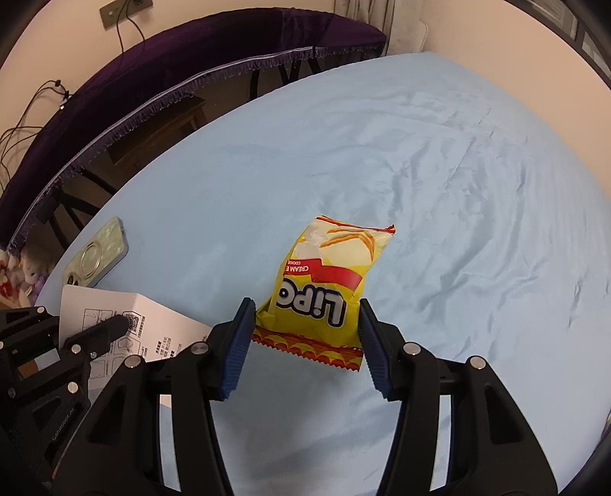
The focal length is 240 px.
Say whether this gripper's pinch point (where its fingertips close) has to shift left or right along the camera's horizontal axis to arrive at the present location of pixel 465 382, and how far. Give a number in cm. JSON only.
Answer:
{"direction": "right", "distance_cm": 5.4}

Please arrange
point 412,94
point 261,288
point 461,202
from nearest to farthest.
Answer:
point 261,288 < point 461,202 < point 412,94

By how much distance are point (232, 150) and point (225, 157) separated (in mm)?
17

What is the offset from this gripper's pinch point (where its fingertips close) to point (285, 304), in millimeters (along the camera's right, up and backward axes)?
(-11, 7, 16)

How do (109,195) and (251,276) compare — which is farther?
(109,195)

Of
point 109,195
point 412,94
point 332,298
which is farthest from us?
point 109,195

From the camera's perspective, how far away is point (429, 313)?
0.206 meters

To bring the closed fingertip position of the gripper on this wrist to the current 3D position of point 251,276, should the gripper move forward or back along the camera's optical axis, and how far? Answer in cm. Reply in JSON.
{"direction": "forward", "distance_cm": 10.1}

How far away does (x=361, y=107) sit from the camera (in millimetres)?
374

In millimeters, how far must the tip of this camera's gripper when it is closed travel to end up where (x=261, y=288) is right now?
105

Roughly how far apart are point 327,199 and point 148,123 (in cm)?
65.8

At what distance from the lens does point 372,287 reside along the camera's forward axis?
0.222m

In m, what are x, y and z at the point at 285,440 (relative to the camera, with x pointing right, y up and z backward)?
(-0.017, -0.173, -0.155)

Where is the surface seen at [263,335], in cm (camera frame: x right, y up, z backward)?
(-2.1, -4.7, -11.4)

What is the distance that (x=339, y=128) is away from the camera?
33.9 centimetres

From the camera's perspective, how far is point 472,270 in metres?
0.223

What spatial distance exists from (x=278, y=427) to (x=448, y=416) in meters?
0.165

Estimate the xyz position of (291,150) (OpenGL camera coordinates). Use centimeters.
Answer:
(-1.8, 13.6, -31.5)

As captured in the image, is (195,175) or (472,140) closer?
(195,175)

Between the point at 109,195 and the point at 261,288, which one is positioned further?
the point at 109,195

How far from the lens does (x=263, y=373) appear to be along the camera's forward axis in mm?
186

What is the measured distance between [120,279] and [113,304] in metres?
0.161

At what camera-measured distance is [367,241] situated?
0.395 ft

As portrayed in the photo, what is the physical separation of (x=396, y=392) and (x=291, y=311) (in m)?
0.064

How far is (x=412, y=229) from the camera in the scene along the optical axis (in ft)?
0.824

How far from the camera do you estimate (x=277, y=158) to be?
1.010 ft

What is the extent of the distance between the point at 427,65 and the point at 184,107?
845 mm
